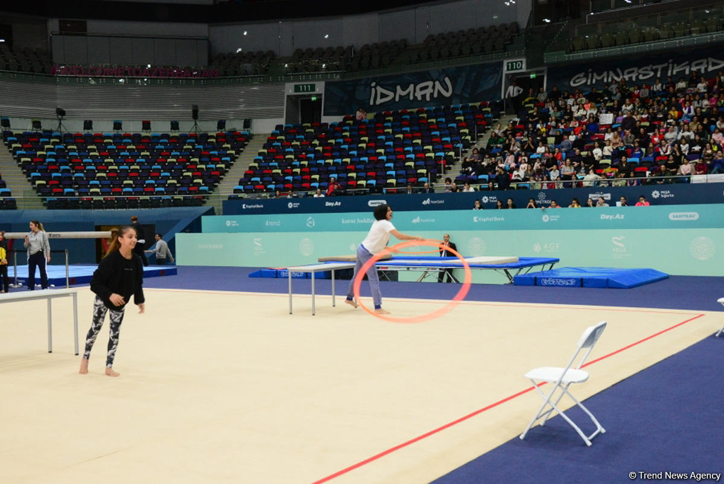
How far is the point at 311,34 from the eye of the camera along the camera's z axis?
41.5m

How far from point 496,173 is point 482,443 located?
66.8 feet

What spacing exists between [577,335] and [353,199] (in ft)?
50.8

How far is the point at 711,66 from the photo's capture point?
2833 centimetres

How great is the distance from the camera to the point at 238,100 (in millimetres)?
40344

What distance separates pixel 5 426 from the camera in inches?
230

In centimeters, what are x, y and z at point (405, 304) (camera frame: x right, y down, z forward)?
(87, 123, 1415)

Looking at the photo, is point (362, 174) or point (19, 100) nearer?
point (362, 174)

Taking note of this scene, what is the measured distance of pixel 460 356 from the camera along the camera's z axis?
8500 millimetres

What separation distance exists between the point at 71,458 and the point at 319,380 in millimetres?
2847

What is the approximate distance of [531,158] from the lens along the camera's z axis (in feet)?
82.1

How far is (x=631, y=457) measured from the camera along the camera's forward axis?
4691mm

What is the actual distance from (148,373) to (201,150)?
30282mm

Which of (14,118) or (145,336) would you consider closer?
(145,336)

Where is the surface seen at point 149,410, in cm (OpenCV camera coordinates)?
(-187, 148, 629)

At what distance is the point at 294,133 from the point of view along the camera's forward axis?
37031mm

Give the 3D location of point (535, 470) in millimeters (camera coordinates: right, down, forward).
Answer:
(1099, 1445, 4520)

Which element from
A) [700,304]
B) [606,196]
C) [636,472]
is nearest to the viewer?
[636,472]

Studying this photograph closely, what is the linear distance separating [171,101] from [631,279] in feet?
101

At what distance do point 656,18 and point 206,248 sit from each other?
20.1 meters

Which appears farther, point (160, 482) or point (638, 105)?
point (638, 105)

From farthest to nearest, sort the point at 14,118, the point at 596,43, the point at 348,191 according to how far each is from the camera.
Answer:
the point at 14,118, the point at 596,43, the point at 348,191

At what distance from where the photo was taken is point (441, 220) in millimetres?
21656
